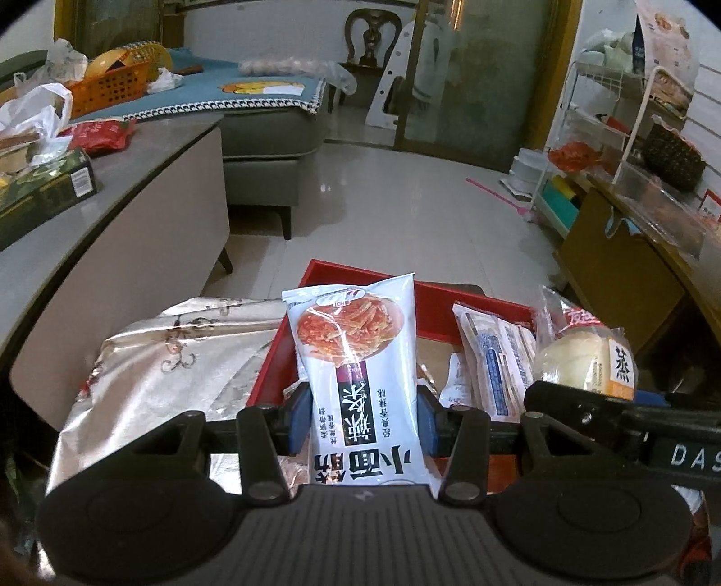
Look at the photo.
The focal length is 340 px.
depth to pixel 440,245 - 1.013 m
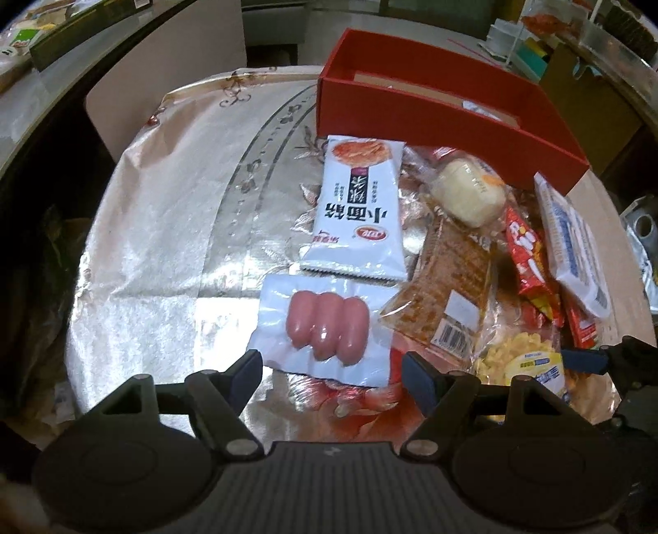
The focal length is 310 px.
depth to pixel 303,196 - 0.241 m
